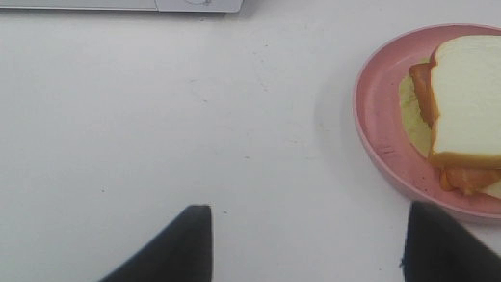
[request] How far is it, along the gripper's heading, from the fingertips to the sandwich seen at (496, 106)? Tell me briefly.
[reply] About 9.9 inches.
[request] Checking alignment with the sandwich seen at (496, 106): does the arm go left or right? Tell me briefly.
[reply] Right!
